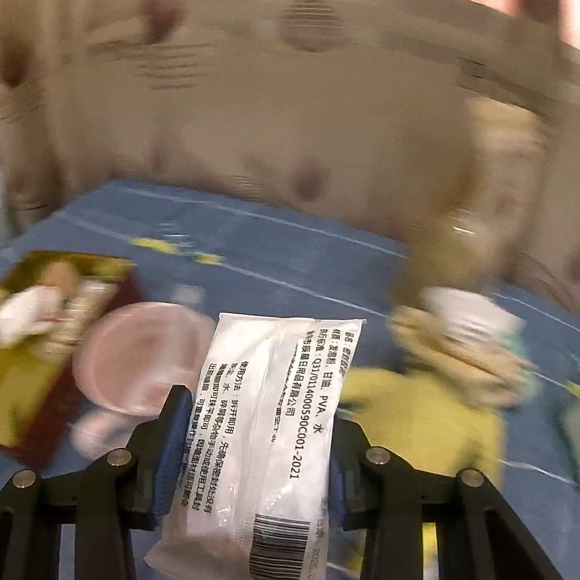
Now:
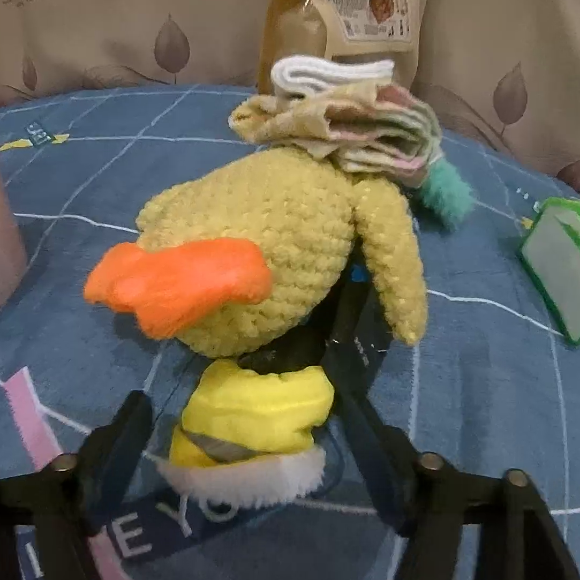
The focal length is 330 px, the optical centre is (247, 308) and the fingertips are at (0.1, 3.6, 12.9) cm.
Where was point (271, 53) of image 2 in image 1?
[425, 251]
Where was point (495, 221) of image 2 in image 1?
[549, 390]
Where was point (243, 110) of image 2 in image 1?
[408, 322]
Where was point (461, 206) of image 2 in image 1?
[528, 392]
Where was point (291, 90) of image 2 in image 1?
[452, 336]
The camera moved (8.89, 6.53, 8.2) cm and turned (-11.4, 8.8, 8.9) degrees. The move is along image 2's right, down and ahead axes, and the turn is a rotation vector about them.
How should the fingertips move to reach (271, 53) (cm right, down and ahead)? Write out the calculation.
Match in image 1: (425, 251)
Lens distortion: too large to triangulate
Estimated depth ≈ 20.3 cm
Right of the camera ≈ 2.0 cm
Down from the camera ≈ -20.2 cm
Offset = (right, down, depth) − fingertips = (2.0, -20.2, 20.3) − (0.1, 3.6, 12.9) = (1.9, -23.8, 7.4) cm
Would the fingertips close on that exact spot? no
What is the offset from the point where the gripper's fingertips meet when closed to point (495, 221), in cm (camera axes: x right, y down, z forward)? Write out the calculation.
Match in image 1: (549, 390)
Lens distortion: too large to triangulate
Estimated depth ≈ 21.8 cm
Right of the camera ≈ 21.4 cm
Down from the camera ≈ -7.5 cm
Offset = (right, down, depth) − fingertips = (21.4, -7.5, 21.8) − (0.1, 3.6, 12.9) = (21.3, -11.1, 8.9) cm
Would the fingertips close on that exact spot? no
